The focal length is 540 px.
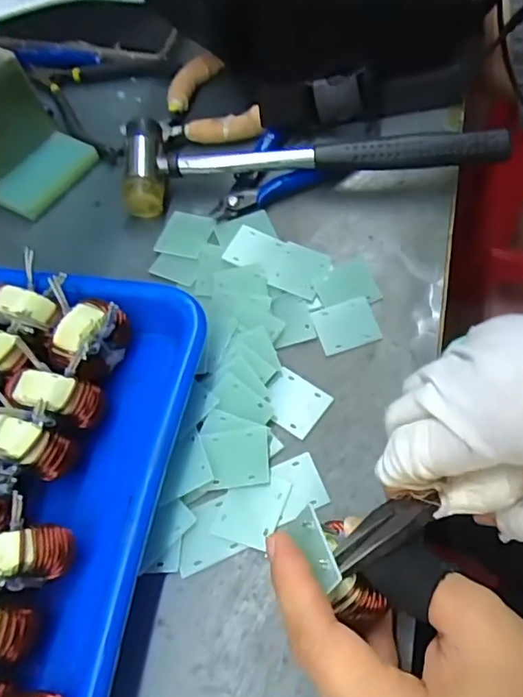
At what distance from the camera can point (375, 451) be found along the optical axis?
27.5 cm

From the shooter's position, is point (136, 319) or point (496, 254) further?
point (496, 254)

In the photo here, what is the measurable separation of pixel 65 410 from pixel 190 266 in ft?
0.393

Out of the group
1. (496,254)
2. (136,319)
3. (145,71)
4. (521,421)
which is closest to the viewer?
(521,421)

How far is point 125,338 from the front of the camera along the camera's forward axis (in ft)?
1.009

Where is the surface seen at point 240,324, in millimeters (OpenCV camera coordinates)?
(-9, -13, 317)

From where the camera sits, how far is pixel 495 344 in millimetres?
200

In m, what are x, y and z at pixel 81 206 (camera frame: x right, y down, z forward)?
(-0.115, -0.093, 0.395)

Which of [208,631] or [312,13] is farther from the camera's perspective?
[312,13]

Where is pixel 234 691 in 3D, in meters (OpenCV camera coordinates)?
(-0.010, 0.148, 0.233)

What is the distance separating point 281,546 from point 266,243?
0.200 meters

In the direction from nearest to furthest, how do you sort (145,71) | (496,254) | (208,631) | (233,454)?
1. (208,631)
2. (233,454)
3. (145,71)
4. (496,254)

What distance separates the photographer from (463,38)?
0.415 meters

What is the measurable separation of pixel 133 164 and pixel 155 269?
0.241 feet

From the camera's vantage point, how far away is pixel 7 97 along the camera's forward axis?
0.380 meters

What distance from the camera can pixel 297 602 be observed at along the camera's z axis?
0.604 feet

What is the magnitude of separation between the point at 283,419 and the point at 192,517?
2.60 inches

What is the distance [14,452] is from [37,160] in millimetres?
230

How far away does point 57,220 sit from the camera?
1.287ft

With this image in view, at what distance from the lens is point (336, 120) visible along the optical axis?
0.394 meters

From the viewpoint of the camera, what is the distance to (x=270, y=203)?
0.367 meters

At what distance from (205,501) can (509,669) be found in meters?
0.155

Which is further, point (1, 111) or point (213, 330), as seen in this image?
point (1, 111)
